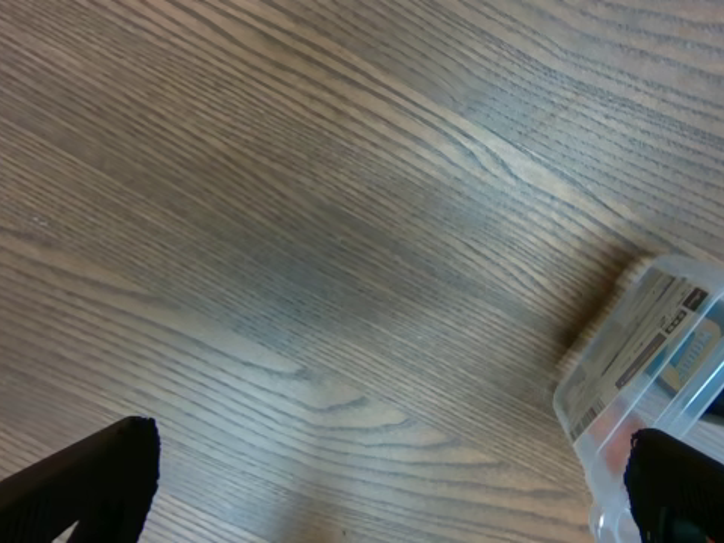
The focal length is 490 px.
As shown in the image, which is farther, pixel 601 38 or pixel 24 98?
pixel 24 98

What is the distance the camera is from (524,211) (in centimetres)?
25.3

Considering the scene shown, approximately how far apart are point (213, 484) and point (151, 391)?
0.232 feet

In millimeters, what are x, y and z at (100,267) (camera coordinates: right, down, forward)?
(-142, -2, 273)

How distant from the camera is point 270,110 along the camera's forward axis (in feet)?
0.812

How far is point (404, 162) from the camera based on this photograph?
0.821 feet

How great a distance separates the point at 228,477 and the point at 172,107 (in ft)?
0.707

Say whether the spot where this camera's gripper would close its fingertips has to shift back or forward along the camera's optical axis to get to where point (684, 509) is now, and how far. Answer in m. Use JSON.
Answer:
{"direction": "back", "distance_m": 0.021}

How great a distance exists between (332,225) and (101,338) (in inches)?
5.80

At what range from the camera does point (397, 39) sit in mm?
236

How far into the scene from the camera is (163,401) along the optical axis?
0.293 meters

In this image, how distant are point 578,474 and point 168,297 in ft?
0.868

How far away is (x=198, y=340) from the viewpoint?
282mm

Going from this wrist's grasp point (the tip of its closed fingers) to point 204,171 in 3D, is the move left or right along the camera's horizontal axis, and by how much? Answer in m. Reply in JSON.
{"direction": "left", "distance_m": 0.085}

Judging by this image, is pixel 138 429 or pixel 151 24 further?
pixel 151 24

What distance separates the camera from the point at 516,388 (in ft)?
0.916

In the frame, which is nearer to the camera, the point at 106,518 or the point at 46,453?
the point at 106,518

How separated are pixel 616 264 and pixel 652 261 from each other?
2.0 cm

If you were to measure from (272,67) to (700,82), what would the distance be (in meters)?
0.213

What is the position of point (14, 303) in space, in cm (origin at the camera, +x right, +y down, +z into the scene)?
(-19.3, 1.8, 28.2)

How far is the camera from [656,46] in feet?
0.753

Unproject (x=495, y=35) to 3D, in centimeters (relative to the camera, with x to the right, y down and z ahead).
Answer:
(6.5, -11.4, 23.3)

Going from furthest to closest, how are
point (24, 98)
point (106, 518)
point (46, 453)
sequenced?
point (46, 453) > point (24, 98) > point (106, 518)

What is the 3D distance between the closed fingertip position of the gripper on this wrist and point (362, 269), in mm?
174

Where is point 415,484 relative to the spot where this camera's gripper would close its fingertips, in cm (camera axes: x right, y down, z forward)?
(2.8, 9.8, 20.4)

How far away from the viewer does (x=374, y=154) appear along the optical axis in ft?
0.821

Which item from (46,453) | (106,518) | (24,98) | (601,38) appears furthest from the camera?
(46,453)
